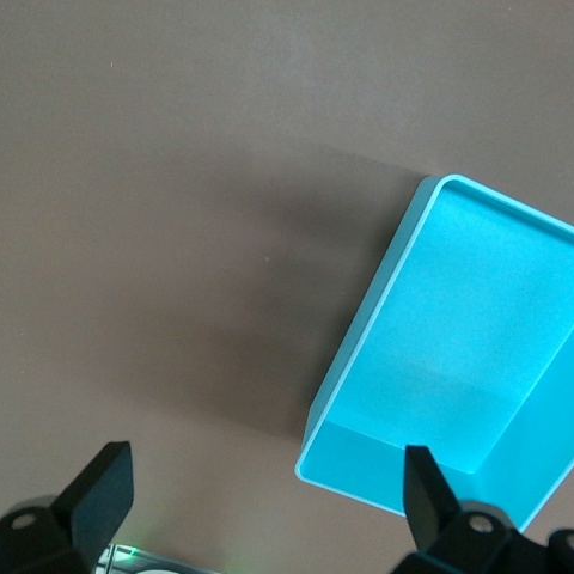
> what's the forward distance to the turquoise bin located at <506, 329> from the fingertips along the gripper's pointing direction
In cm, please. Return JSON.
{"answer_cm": 33.0}
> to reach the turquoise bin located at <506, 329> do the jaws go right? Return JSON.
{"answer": true}
